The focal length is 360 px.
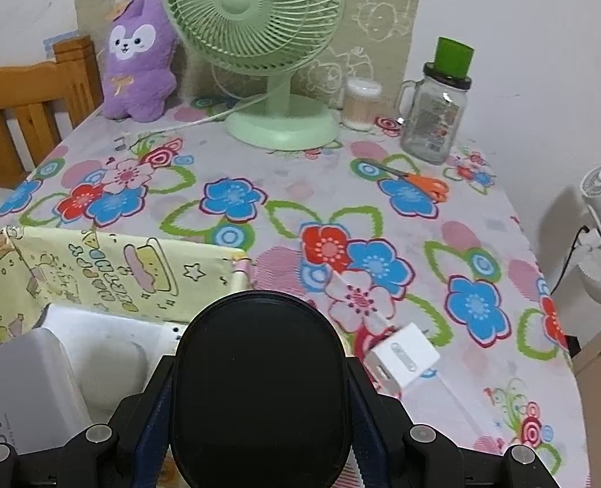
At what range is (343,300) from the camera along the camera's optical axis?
1.017 ft

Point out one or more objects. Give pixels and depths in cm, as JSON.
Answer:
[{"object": "purple plush toy", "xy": [140, 54], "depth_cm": 45.3}, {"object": "green fan", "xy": [258, 14], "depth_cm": 31.3}, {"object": "floral tablecloth", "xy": [464, 414], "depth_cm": 24.3}, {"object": "cotton swab tub", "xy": [361, 103], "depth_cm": 52.0}, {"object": "small white plug adapter", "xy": [404, 357], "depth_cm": 24.8}, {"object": "box", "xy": [45, 262], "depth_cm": 21.6}]

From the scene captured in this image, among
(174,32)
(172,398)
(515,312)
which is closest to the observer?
(172,398)

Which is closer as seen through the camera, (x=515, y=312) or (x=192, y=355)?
(x=192, y=355)

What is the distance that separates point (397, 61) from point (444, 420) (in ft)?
1.768

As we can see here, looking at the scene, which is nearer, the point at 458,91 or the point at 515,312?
the point at 515,312

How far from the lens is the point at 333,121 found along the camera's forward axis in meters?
0.524

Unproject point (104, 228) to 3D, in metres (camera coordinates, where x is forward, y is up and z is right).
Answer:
(0.342, 0.021, -0.210)

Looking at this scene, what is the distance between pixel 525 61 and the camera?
48.7cm

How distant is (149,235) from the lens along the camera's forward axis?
338mm

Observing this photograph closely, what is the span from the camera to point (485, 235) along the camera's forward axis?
405 mm

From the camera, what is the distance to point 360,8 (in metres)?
0.478

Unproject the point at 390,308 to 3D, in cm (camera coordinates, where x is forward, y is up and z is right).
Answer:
(30.9, -5.7, 8.2)

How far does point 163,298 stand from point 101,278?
0.159 ft

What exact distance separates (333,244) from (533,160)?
1.866 feet

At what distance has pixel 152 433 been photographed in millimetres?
74

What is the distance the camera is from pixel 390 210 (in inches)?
16.15

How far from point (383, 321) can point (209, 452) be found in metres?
0.233
